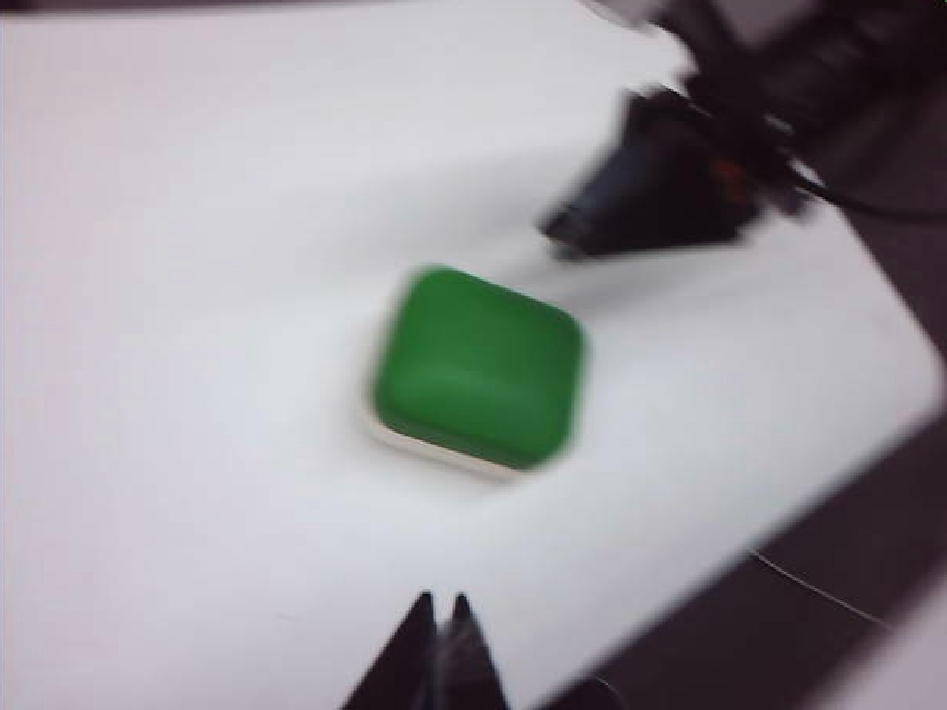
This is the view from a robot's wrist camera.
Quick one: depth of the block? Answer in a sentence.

The depth is 33.5 cm.

